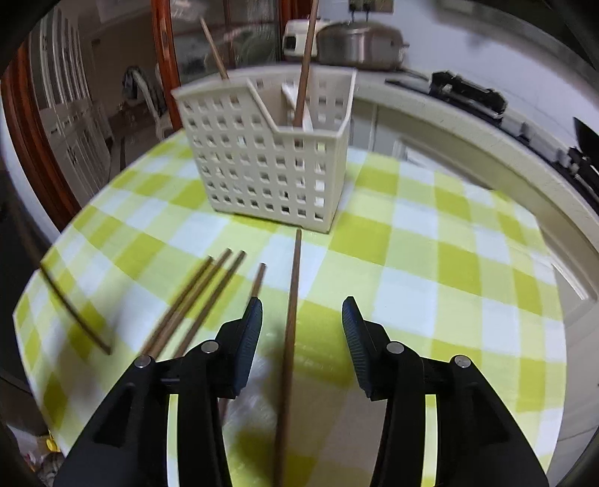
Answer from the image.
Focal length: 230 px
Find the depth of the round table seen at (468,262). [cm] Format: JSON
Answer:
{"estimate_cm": 20.4}
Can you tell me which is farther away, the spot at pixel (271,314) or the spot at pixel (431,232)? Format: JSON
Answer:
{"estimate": "spot at pixel (431,232)"}
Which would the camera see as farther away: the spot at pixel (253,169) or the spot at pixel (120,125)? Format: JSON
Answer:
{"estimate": "spot at pixel (120,125)"}
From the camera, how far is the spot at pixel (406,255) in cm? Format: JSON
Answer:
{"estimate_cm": 21.4}
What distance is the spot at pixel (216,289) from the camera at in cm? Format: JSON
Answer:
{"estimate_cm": 19.3}
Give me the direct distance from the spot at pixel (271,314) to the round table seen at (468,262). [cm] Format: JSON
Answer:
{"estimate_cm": 21.1}
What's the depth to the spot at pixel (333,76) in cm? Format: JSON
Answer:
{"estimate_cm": 17.2}
